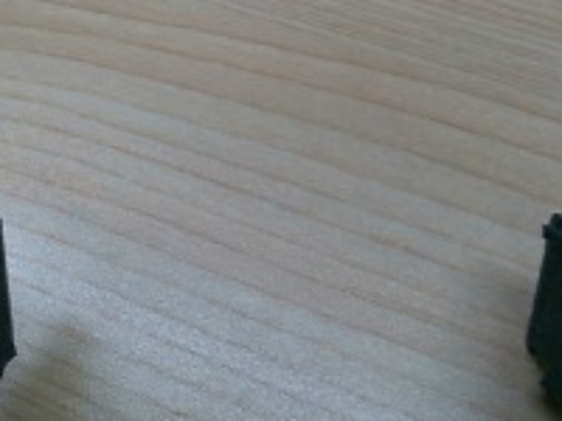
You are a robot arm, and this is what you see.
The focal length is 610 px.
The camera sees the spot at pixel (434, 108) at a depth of 127 mm.
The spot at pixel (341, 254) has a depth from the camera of 112 mm.
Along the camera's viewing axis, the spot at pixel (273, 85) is 129 mm out.
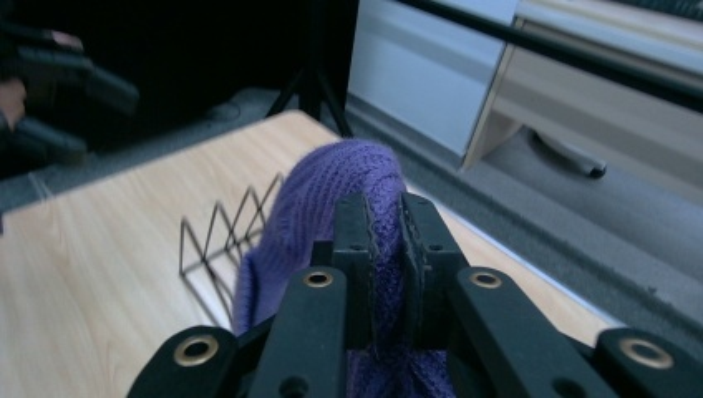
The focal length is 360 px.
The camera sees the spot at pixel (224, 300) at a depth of 437 mm.
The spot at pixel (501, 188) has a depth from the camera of 1572 mm.
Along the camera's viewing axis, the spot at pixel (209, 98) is 1735 mm out.
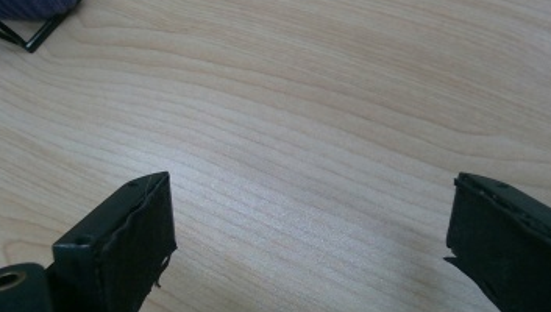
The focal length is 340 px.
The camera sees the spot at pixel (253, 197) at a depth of 141 mm.
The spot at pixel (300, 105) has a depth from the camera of 157 mm.
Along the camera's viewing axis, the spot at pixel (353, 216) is 132 mm out.
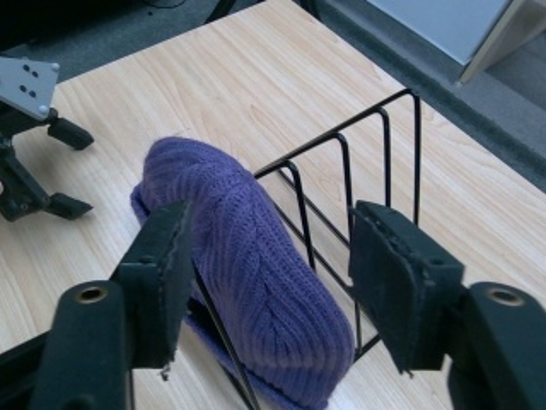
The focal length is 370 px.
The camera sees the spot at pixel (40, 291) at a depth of 300 mm.
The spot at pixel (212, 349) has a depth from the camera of 261 mm.
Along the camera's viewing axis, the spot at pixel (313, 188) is 387 mm out.
